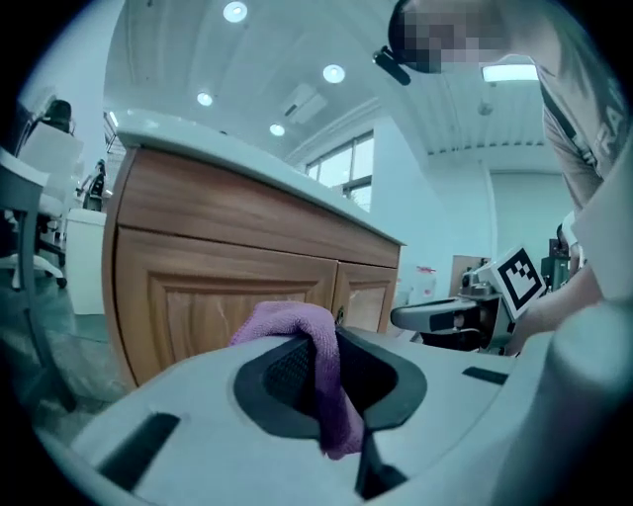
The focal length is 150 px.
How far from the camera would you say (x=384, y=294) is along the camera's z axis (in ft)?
1.252

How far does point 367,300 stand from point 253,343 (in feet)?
0.958

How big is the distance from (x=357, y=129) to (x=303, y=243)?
18.808 feet

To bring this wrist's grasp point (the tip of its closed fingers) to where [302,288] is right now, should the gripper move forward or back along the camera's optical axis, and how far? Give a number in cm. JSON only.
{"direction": "forward", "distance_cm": 8.6}

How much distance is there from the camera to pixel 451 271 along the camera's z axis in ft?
6.572

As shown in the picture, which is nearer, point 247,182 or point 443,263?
point 247,182

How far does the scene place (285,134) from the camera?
5223mm

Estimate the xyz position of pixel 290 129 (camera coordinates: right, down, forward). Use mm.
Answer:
(-1259, -4938, 4952)

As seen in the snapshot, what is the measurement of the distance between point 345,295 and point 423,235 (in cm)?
284.3

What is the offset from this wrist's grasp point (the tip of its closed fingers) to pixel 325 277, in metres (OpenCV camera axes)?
(-0.002, -0.017, 0.109)

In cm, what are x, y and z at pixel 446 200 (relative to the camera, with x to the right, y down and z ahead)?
(221.5, -94.1, 213.2)

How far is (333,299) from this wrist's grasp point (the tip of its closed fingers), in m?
0.127

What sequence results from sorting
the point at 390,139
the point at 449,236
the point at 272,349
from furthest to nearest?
the point at 390,139
the point at 449,236
the point at 272,349

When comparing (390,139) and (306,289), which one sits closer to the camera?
(306,289)

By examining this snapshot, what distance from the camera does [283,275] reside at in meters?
0.172

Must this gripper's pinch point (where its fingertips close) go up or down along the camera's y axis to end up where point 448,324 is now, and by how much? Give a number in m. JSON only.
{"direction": "down", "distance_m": 0.029}

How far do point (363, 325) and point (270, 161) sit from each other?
355 mm

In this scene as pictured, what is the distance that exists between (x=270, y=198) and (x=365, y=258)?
20.8cm

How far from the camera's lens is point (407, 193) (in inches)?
105.92

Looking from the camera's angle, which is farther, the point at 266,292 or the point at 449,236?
the point at 449,236

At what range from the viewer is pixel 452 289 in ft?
6.391

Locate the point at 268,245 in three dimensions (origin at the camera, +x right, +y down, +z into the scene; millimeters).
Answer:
(-57, -8, 157)

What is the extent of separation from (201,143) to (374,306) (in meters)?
0.415

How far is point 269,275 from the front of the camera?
0.528ft

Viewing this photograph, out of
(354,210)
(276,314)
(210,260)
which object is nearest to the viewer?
(276,314)

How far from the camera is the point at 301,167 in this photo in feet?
20.181

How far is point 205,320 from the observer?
0.121 metres
